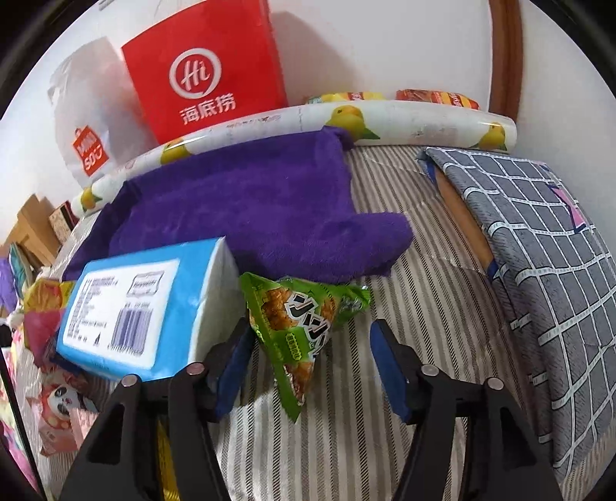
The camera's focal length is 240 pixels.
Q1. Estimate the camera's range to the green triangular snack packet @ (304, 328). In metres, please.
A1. The camera is 0.112 m from the green triangular snack packet @ (304, 328).

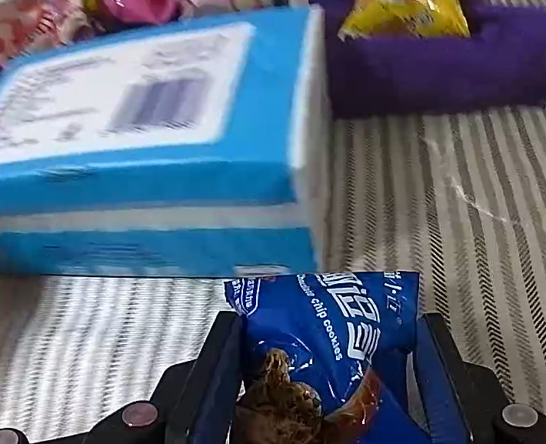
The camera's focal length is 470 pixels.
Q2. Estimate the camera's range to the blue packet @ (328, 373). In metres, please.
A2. The camera is 0.104 m from the blue packet @ (328, 373).

